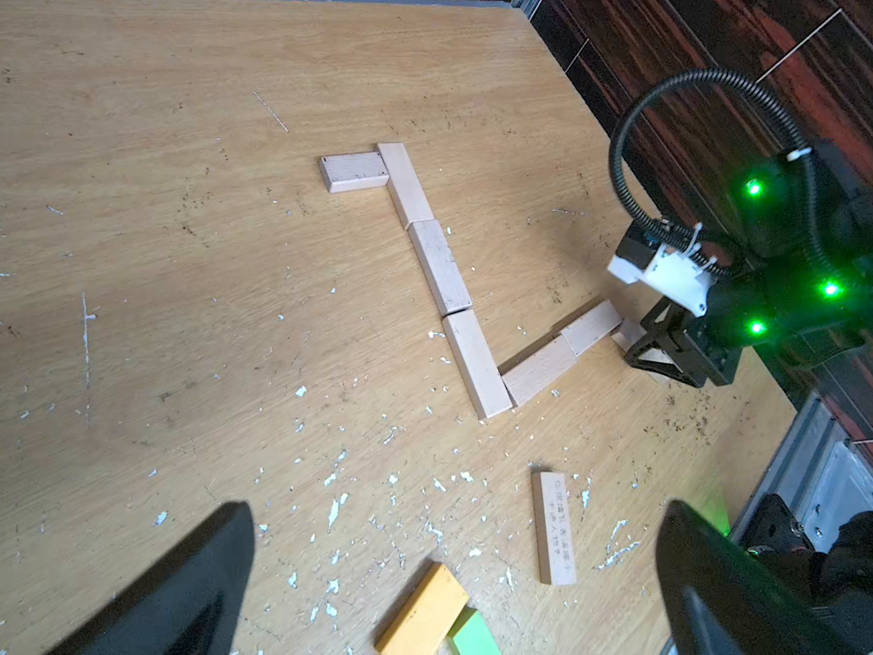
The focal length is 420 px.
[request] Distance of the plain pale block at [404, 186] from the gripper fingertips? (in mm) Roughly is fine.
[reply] around 356 millimeters
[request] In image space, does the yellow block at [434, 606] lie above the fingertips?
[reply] no
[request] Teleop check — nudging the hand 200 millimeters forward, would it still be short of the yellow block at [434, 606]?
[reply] no
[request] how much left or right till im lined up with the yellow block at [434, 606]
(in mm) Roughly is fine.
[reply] left 8 millimeters
